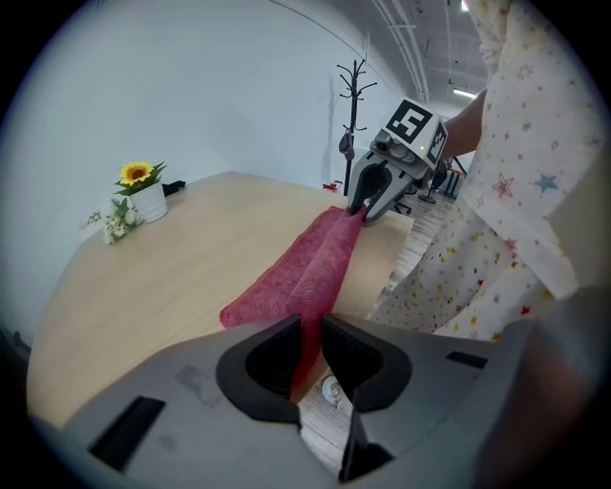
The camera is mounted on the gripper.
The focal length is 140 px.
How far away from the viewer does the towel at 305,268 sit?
152 mm
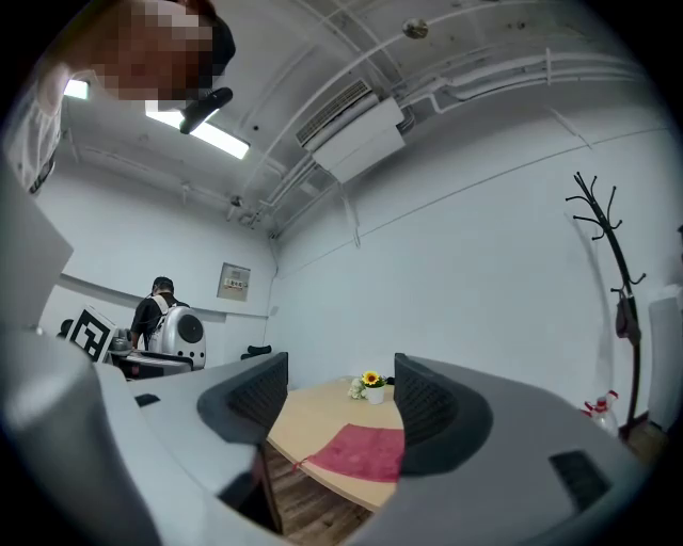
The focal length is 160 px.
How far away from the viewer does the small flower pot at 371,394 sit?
729 mm
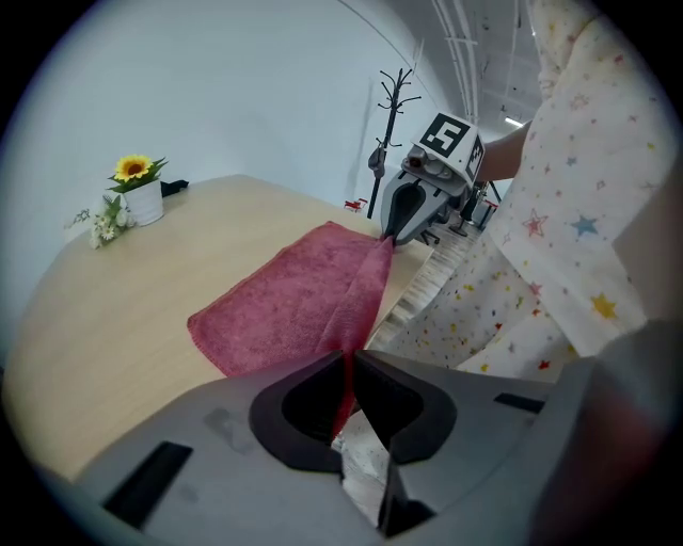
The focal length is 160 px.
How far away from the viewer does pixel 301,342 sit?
132 mm
